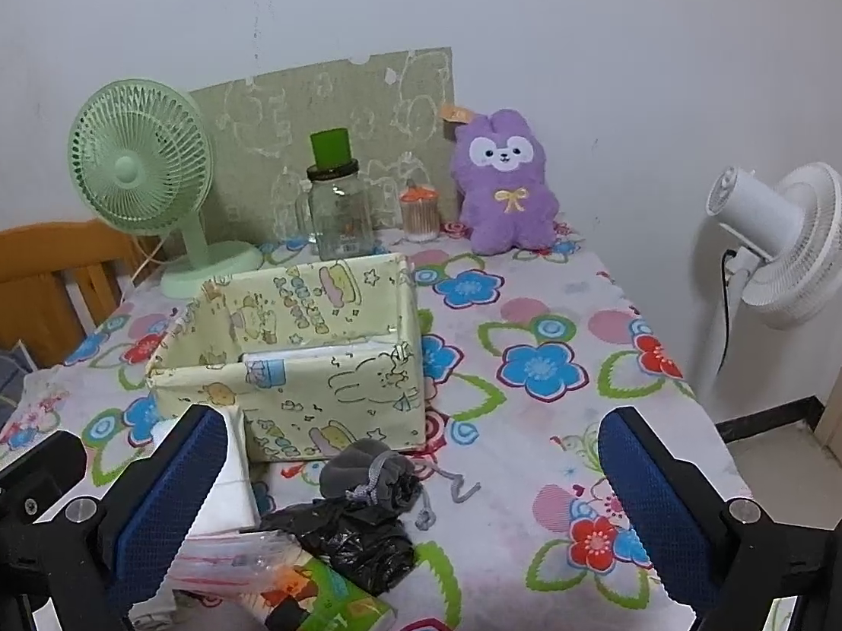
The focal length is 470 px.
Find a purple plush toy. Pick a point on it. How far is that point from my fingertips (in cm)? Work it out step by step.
Where the fingertips would meet: at (415, 408), depth ≈ 12.9 cm
Purple plush toy: at (510, 206), depth ≈ 60.5 cm
Forward = object depth - fingertip depth = 60.5 - 12.9 = 47.6 cm
Right of the fingertips ≈ 13.0 cm
Down from the fingertips ≈ -13.3 cm
Distance = √(forward² + right² + down²) = √(47.6² + 13.0² + (-13.3)²) = 51.1 cm
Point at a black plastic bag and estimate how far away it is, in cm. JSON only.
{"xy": [362, 542], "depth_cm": 23.5}
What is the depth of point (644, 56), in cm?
63.6
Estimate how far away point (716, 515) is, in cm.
6.2
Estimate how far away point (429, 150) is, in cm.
71.9
